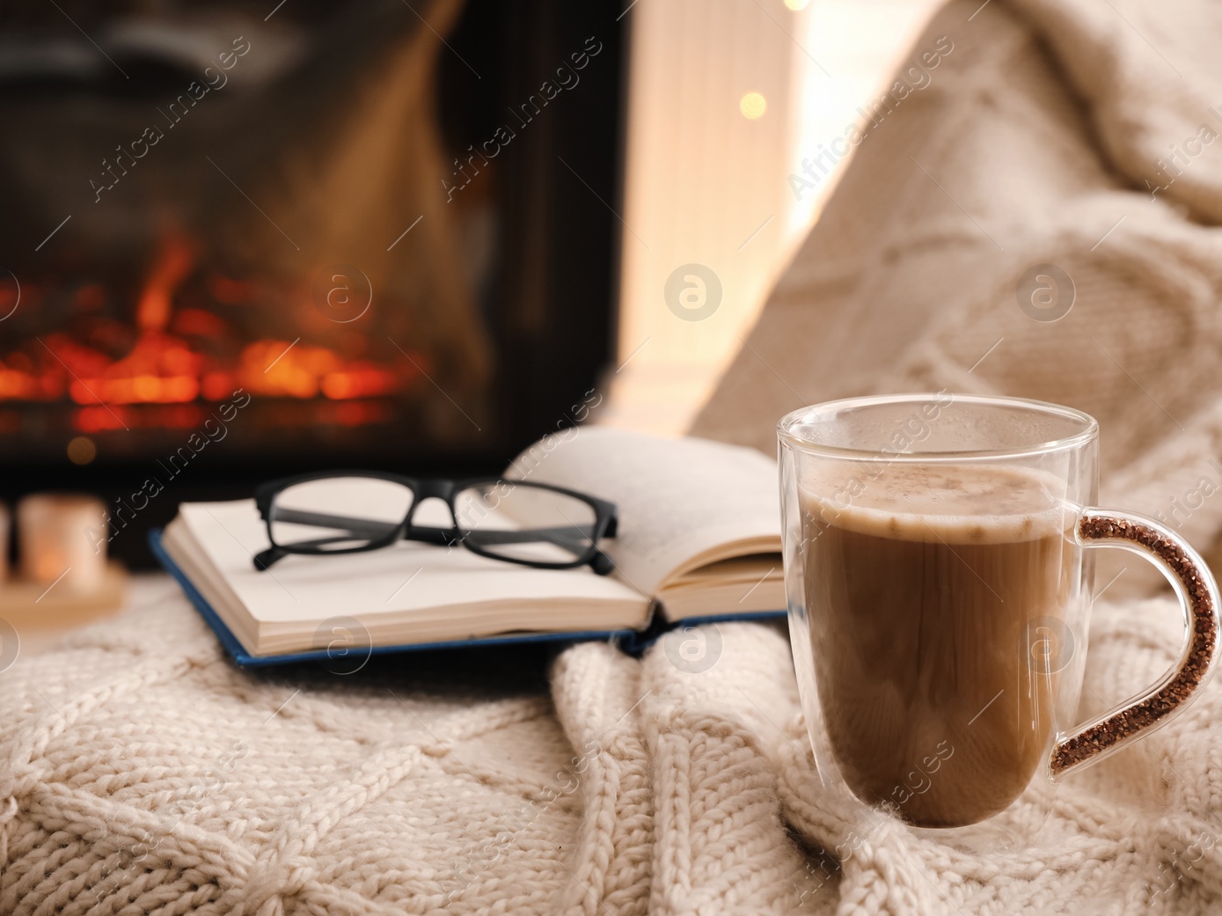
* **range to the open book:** 0.595 m.
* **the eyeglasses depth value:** 0.697 m.
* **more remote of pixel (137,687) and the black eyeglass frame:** The black eyeglass frame.
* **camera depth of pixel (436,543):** 0.658 m.
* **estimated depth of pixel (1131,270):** 0.698 m.
